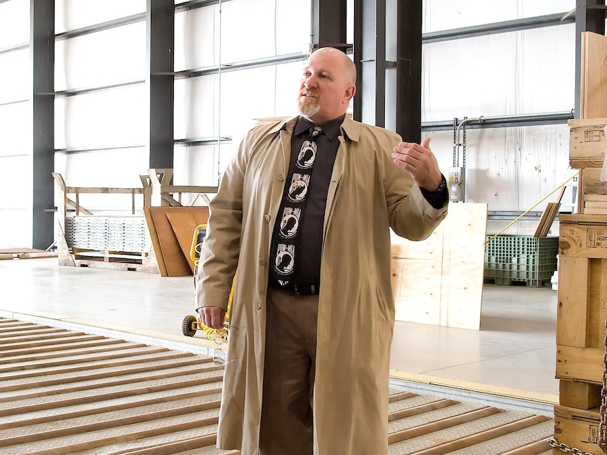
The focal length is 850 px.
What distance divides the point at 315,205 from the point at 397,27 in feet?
23.6

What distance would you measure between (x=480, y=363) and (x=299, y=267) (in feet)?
11.9

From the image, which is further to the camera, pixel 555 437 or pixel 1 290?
pixel 1 290

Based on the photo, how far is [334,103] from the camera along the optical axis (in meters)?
3.17

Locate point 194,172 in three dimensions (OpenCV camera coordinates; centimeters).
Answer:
(-230, -114, 1762)

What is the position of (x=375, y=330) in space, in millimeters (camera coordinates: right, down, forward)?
(243, 357, 2988)

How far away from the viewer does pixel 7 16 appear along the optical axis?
21.3 m

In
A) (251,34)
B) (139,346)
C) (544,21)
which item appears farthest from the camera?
(251,34)

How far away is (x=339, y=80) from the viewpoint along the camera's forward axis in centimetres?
317

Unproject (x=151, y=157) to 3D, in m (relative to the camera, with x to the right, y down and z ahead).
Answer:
(-3.11, -1.43, 17.10)

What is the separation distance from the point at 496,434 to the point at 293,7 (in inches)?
475

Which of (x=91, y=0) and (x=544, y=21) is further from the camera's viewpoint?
(x=91, y=0)

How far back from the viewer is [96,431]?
15.1 feet

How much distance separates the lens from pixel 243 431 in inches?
120

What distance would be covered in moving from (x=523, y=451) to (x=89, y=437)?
2.28 meters

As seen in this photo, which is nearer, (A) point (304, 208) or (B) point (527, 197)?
(A) point (304, 208)

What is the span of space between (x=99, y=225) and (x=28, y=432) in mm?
11005

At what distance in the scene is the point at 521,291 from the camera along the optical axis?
1200 cm

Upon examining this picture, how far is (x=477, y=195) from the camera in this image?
1416 cm

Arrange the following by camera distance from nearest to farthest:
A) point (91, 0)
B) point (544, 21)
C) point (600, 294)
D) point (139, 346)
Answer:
point (600, 294)
point (139, 346)
point (544, 21)
point (91, 0)

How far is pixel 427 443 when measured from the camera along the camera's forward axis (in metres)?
4.65

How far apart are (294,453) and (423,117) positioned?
1207 centimetres

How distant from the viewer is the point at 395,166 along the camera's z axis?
124 inches
